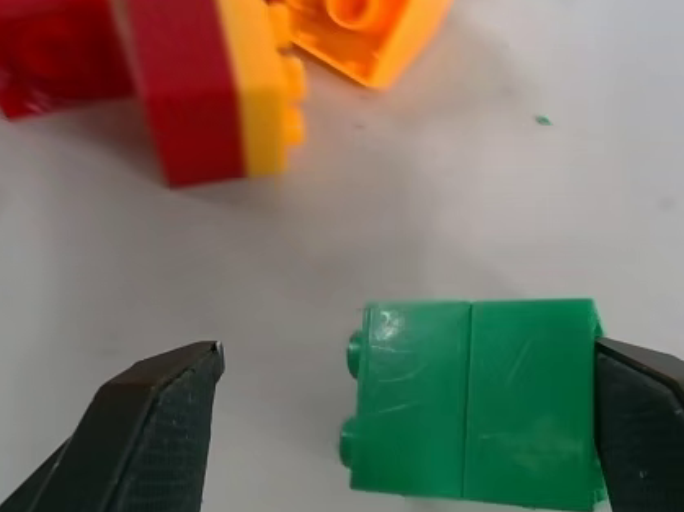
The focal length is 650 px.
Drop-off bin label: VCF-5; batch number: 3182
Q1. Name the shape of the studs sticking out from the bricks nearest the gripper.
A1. Round, like short cylinders

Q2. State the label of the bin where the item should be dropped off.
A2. The drop-off bin label is VCF-5.

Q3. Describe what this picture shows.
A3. Colourful plastic toy bricks lie on a pale surface, with a joined green pair beside the right-hand one of two dark gripper jaws and red, yellow and orange pieces near the top.

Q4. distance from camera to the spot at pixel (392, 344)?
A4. 0.108m

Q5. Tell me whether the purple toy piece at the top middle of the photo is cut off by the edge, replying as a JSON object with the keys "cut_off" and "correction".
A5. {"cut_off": true, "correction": "The piece at the top middle is orange, not purple."}

